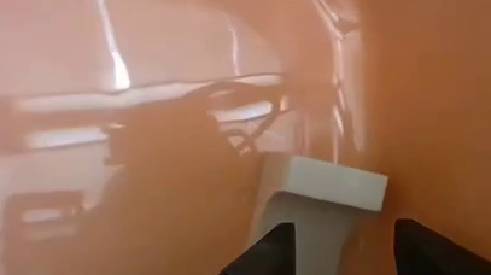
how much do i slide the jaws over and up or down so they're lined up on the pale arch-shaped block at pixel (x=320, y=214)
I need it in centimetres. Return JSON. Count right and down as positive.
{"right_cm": -0.6, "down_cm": -0.5}
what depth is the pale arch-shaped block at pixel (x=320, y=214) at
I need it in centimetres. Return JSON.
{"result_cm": 11.7}
